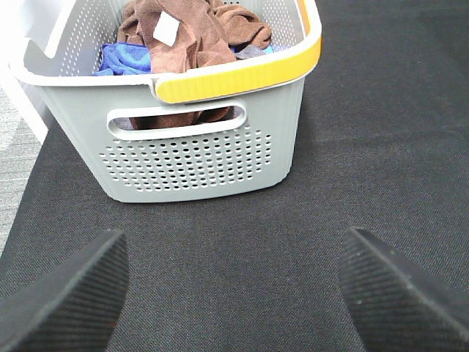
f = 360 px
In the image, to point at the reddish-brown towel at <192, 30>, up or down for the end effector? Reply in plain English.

For pointing at the reddish-brown towel at <192, 30>, the required shift in the wrist image is up.

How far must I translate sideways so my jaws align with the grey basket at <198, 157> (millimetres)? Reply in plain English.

The off-center distance of the grey basket at <198, 157> from the gripper centerline is 31 mm to the left.

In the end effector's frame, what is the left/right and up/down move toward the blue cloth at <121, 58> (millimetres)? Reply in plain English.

The planar move that aligns the end effector with the blue cloth at <121, 58> is 143 mm to the left and 27 mm up.

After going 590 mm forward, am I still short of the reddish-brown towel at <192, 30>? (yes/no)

No

